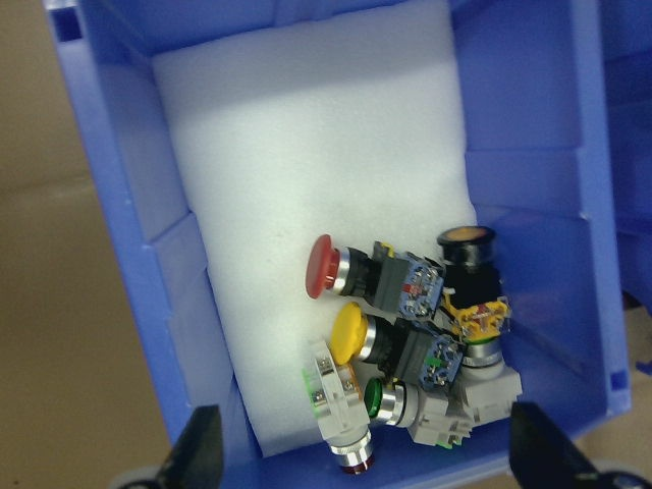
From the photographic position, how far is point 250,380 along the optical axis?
0.306m

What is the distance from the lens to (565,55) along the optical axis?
0.198 meters

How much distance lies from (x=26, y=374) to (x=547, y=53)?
0.358m

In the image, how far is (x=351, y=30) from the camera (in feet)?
0.912

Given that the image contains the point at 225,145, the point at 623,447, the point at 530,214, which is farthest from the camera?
the point at 623,447

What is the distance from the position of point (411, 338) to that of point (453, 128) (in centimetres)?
13.4

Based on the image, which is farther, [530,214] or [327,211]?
[327,211]

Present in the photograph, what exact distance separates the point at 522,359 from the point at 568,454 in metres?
0.179

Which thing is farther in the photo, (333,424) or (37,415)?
(37,415)

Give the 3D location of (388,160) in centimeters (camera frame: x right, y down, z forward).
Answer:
(3.7, -5.2, 29.5)

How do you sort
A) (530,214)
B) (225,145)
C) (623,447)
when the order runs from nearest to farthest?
1. (530,214)
2. (225,145)
3. (623,447)

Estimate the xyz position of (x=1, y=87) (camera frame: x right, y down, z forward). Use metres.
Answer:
(-0.198, -0.094, 0.281)

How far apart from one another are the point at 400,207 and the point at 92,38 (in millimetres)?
192

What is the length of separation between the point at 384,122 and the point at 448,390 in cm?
17.0

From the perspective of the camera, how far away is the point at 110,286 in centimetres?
30.8

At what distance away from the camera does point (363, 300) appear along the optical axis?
0.294 meters

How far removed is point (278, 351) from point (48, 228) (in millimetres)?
166

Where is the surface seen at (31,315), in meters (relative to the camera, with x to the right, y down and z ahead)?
(-0.194, 0.046, 0.305)

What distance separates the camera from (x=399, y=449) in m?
0.300

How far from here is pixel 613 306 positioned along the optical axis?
0.208 m

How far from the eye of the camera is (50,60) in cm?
28.3

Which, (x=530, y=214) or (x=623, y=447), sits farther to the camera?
(x=623, y=447)

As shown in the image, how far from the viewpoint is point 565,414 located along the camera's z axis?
0.249 meters
